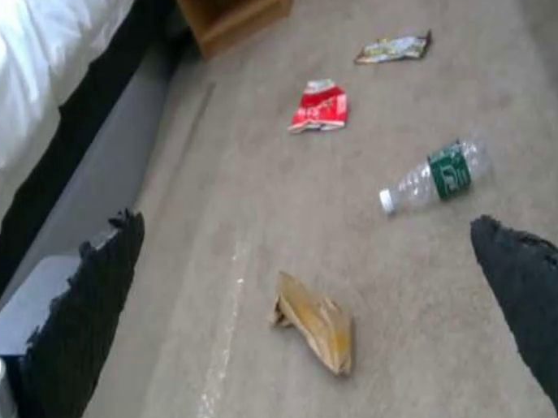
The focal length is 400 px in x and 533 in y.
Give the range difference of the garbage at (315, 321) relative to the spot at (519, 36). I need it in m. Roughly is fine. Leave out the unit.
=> -0.21
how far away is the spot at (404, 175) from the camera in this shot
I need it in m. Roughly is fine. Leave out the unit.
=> 0.76
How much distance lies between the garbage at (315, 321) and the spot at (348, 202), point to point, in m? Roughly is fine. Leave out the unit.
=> 0.24
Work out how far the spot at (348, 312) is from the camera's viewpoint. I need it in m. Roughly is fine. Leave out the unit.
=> 0.64
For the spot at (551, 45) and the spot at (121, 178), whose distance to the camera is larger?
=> spot at (121, 178)
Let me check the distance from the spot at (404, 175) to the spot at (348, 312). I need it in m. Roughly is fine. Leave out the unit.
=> 0.24
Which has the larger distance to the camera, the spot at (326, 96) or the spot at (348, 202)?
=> spot at (326, 96)
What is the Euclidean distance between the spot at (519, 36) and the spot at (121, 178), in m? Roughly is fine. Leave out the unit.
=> 1.09
